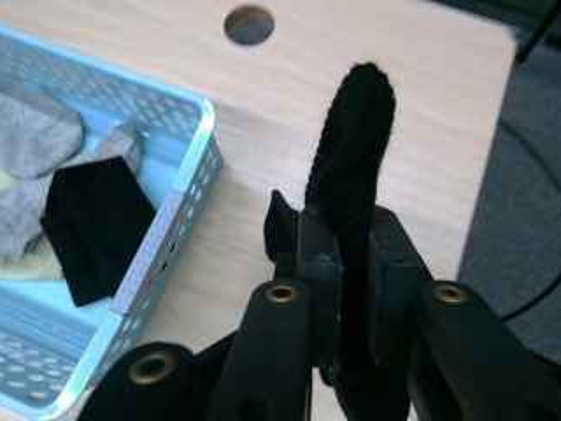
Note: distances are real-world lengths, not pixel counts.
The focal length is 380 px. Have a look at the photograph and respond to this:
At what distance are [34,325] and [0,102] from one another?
191 millimetres

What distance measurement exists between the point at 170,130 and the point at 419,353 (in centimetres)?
29.5

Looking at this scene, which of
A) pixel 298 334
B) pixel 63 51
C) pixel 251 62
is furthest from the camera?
pixel 251 62

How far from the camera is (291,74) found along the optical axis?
354 millimetres

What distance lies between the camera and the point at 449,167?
32.0 centimetres

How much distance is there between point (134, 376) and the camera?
0.057m

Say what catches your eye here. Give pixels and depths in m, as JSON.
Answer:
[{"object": "black knitted sock", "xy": [349, 149], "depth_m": 0.090}]

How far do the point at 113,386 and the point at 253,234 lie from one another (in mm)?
263

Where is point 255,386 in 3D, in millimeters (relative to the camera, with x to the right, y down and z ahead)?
(-3, 24, 52)

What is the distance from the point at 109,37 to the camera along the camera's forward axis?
38.1 cm

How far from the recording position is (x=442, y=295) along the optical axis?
0.228ft

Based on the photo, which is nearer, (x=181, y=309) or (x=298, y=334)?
(x=298, y=334)

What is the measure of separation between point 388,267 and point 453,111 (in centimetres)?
30.7

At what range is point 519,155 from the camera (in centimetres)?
96.3

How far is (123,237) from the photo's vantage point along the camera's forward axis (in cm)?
28.5

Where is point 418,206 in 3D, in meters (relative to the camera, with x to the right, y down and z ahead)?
(0.117, -0.004, 0.313)

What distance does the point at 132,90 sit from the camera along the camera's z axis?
11.16 inches
